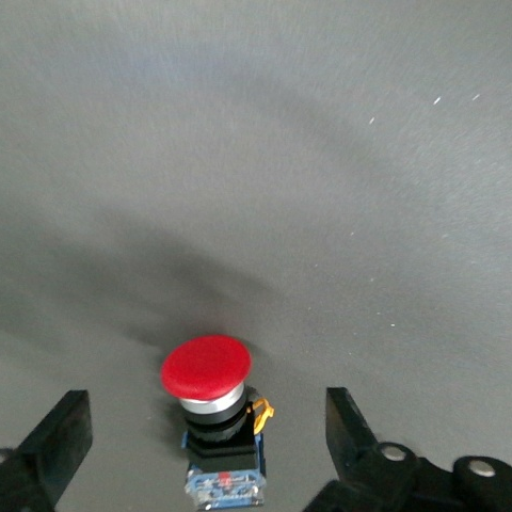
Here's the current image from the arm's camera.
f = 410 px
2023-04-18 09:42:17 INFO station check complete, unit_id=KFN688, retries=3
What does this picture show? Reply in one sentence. A push button with a round red cap lies on a plain grey surface between two black gripper fingers.
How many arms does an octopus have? An octopus has eight arms.
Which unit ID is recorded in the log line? KFN688
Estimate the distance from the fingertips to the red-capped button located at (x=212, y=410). About 0.006 metres.
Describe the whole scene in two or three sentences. A mushroom-shaped red push button with a silver collar and a black and blue body sits near the bottom of the view on a smooth grey surface. Black gripper fingers reach in from the lower left and lower right. Soft shadows fall across the surface, which is otherwise bare apart from a few small pale specks.
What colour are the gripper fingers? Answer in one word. Black
